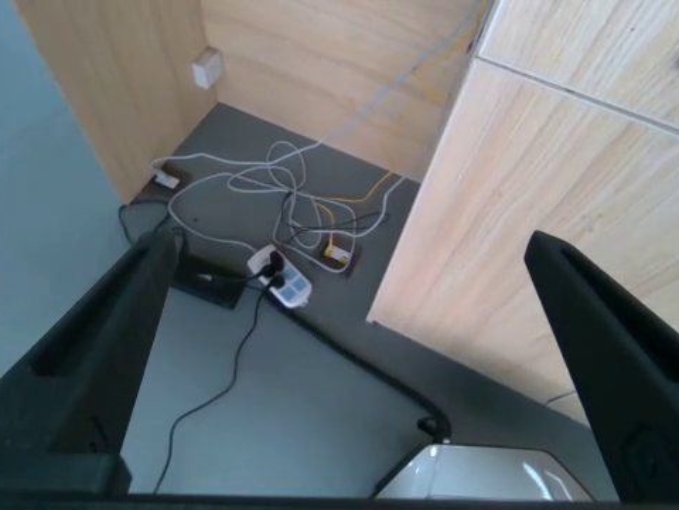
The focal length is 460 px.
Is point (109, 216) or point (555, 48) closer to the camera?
point (555, 48)

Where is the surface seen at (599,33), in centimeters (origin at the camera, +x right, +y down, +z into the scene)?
(25.1, -21.5, 46.9)

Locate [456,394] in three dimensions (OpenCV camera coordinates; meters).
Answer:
(0.287, 0.348, 1.173)

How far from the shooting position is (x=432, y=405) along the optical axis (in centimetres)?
114.2

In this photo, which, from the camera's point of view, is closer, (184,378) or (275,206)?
(184,378)

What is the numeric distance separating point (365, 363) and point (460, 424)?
269mm

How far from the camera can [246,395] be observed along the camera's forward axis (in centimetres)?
110.4

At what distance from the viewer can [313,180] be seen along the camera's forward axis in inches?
54.97

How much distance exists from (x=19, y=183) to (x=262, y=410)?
949mm

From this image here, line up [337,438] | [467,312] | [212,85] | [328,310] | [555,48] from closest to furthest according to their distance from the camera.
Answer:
[555,48]
[467,312]
[337,438]
[328,310]
[212,85]

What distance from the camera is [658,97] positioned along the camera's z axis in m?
0.49

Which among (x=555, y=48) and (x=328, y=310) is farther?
(x=328, y=310)

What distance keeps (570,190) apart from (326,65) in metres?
0.81

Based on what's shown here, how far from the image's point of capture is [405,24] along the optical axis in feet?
3.48

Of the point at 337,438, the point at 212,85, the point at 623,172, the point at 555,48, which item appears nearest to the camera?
the point at 555,48

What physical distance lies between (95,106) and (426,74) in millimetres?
777

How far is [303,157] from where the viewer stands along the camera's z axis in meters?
1.43

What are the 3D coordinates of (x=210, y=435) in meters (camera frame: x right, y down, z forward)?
(-0.296, 0.412, 1.047)

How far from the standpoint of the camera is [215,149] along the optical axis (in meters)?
1.41

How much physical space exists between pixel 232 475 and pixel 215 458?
53mm

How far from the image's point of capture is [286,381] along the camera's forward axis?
113.5 cm

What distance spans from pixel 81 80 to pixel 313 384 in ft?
2.84

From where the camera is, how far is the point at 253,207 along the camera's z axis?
1335mm
